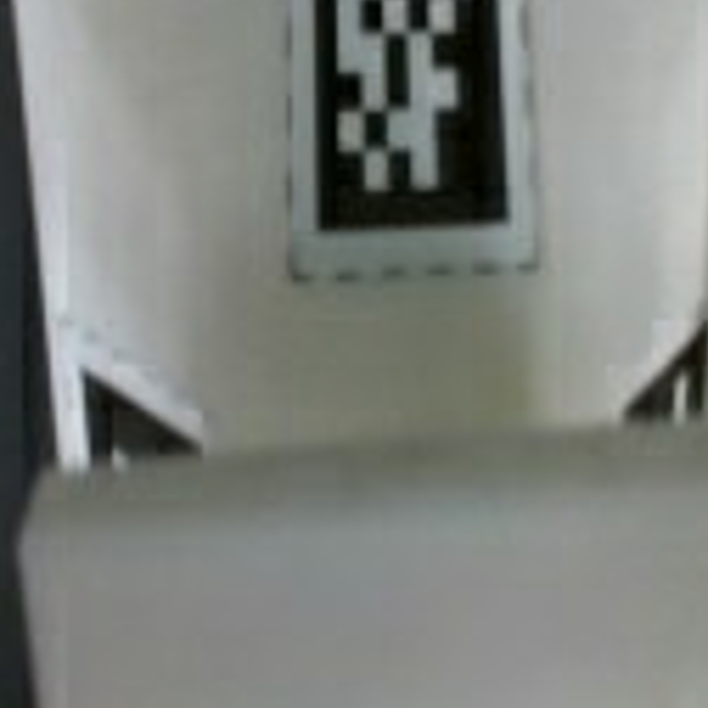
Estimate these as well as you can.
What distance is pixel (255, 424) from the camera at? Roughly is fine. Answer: 109mm
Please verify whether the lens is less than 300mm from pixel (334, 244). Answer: yes
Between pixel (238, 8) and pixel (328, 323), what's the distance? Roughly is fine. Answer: 23mm
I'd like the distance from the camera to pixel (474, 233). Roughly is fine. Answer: 106mm
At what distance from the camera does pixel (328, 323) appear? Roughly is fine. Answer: 107mm
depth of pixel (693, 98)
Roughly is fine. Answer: 103mm
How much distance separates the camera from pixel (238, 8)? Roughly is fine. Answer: 102mm
